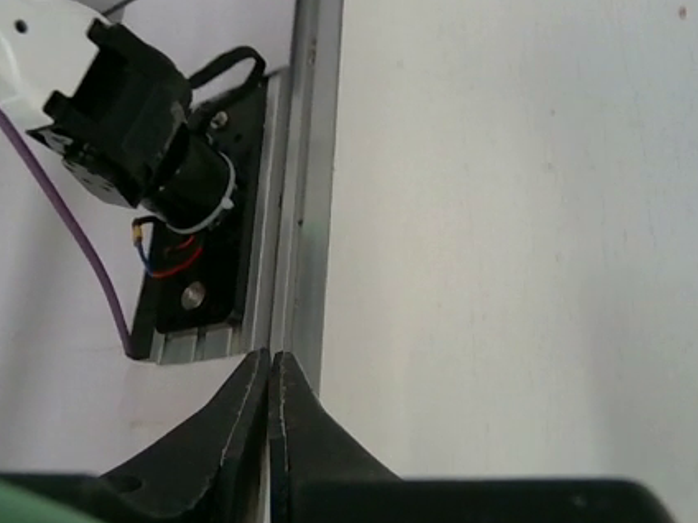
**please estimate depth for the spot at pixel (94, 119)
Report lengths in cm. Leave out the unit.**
34.3

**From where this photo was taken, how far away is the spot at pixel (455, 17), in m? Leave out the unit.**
0.439

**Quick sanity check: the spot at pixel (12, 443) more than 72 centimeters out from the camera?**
no

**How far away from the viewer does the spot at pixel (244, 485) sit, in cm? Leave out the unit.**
7.8

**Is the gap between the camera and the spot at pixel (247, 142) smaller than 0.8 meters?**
yes

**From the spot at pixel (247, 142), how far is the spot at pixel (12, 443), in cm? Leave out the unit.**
29.3

